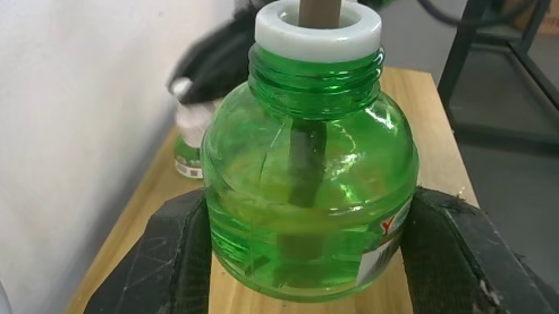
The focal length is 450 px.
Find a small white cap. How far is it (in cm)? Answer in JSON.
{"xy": [354, 40], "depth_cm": 6.8}
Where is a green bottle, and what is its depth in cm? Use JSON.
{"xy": [311, 159], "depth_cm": 7.7}
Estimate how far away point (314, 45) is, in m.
0.067
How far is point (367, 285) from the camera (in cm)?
9.1
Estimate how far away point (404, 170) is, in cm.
8.3
